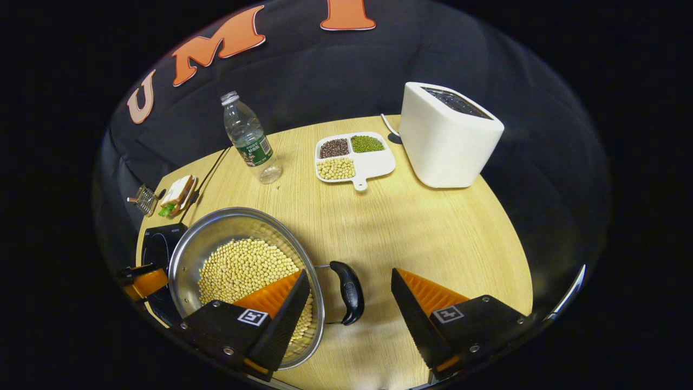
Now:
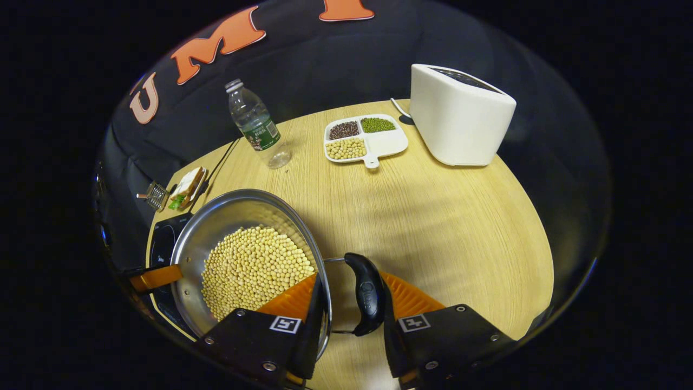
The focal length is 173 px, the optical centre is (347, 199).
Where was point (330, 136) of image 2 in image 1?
[321, 154]
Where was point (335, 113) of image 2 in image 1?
[326, 128]
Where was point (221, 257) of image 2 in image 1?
[215, 266]
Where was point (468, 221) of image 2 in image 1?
[447, 240]
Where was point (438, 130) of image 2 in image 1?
[425, 153]
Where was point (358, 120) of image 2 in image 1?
[348, 138]
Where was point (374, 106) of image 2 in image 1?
[364, 123]
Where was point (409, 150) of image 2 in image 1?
[396, 172]
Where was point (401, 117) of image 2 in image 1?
[390, 135]
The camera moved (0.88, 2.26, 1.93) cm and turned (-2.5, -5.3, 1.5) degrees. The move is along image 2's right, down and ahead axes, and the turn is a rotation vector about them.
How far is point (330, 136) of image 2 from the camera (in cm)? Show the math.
Same point in image 1: (321, 154)
Lens distortion: too large to triangulate
Depth by eye ~ 34.6 cm
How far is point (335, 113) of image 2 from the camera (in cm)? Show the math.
Same point in image 1: (326, 128)
Lens distortion: too large to triangulate
Depth by eye ~ 44.2 cm
